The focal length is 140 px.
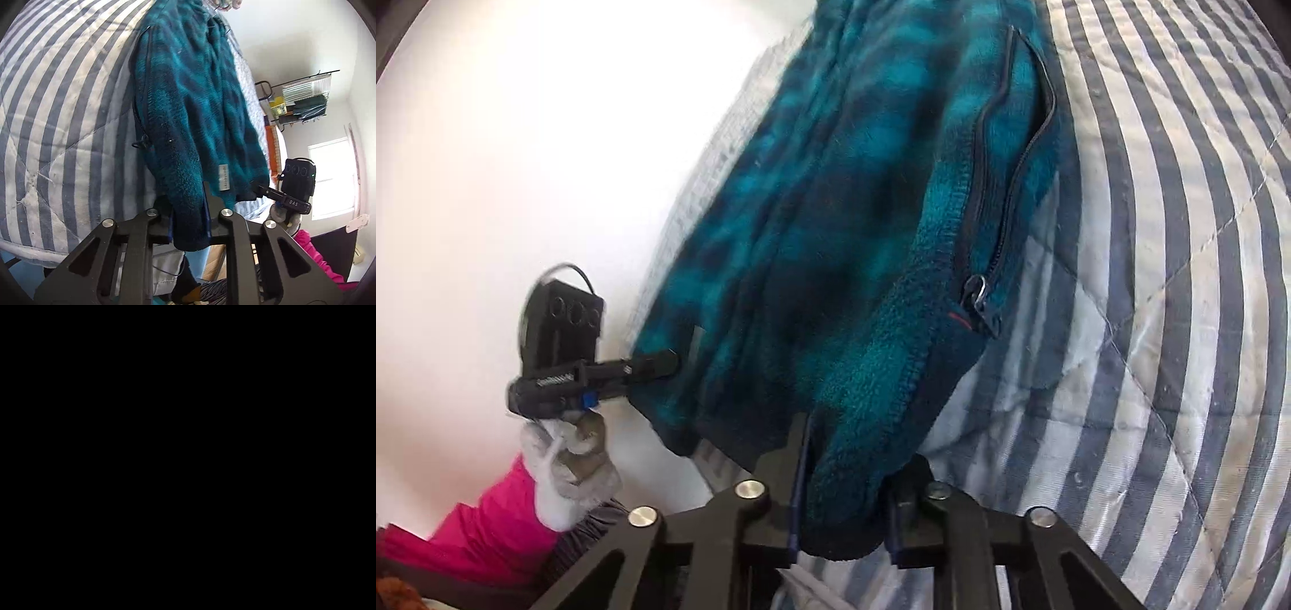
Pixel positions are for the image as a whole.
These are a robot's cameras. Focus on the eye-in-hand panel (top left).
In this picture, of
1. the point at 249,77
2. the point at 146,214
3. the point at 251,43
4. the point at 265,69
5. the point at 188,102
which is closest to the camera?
the point at 146,214

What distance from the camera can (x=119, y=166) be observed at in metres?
0.108

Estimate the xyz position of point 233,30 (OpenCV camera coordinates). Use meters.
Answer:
(0.560, -1.444, 1.268)

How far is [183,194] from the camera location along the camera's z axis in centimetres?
8.6

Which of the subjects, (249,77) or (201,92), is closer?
(201,92)

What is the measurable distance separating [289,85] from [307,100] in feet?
1.896

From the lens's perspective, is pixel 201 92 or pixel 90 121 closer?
pixel 90 121

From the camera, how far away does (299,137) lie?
271.0 centimetres

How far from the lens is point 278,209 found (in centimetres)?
21.2

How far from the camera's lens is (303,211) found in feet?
0.548

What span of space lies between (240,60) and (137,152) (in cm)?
79.6

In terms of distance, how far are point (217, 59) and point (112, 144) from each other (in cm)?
24.8

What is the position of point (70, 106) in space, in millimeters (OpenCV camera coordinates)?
(-90, -33, 81)

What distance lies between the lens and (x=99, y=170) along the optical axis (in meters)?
0.094

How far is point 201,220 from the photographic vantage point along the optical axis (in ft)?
0.278

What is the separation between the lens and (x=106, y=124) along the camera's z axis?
0.104m

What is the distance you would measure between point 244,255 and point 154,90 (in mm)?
115
